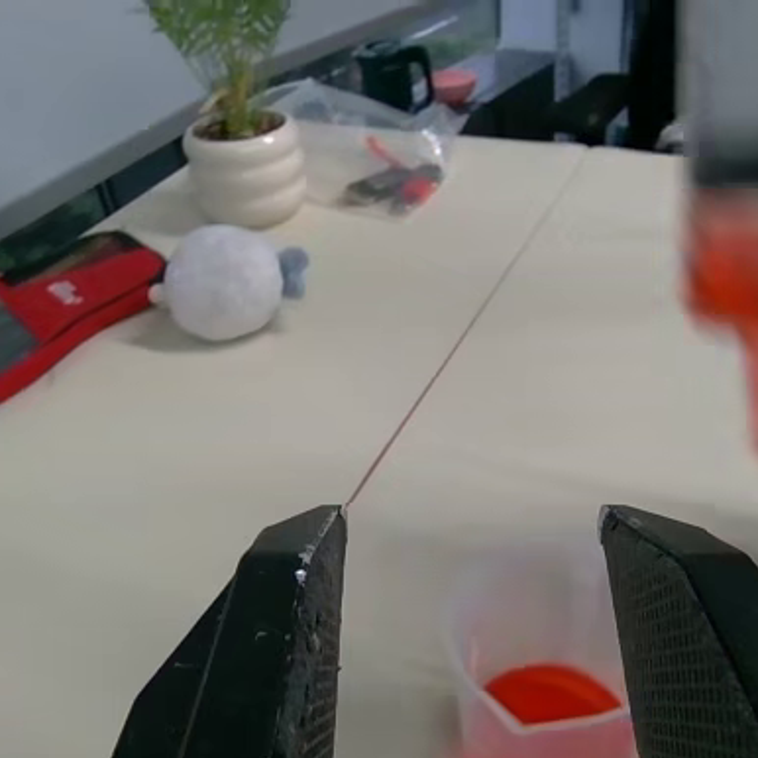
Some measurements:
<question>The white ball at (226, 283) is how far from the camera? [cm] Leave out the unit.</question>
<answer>50.6</answer>
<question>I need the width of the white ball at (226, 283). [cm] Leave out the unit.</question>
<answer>7.8</answer>
